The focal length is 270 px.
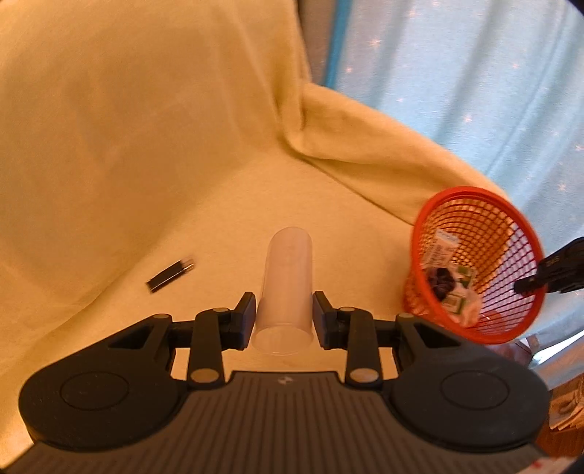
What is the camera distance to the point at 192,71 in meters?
0.301

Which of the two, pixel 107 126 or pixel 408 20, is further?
pixel 408 20

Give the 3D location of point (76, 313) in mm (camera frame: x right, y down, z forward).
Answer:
(-307, 115, 301)

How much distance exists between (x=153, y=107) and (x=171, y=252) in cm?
21.4

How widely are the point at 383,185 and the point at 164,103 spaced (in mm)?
395

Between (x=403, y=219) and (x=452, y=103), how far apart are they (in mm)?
278

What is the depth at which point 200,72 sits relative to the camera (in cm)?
31.5

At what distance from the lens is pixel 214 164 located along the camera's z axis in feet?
1.530

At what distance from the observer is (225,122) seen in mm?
426

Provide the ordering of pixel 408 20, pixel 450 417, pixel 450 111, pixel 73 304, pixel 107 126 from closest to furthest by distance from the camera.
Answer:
pixel 450 417, pixel 107 126, pixel 73 304, pixel 408 20, pixel 450 111

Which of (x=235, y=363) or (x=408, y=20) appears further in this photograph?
(x=408, y=20)

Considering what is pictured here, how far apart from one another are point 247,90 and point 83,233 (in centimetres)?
33.6

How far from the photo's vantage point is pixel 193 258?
39.7 cm

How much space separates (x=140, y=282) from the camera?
1.170 feet

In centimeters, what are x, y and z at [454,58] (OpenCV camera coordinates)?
(32.9, -34.6, 38.9)

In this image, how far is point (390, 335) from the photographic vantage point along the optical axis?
0.297ft

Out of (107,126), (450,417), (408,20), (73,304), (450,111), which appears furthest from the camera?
(450,111)

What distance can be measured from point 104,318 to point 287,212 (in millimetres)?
343

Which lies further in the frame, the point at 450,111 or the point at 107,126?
the point at 450,111

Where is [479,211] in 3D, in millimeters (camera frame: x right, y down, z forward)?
(282, -34, 339)

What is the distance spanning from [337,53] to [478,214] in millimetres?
444

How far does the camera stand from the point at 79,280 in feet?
0.939

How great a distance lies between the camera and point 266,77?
1.440 ft
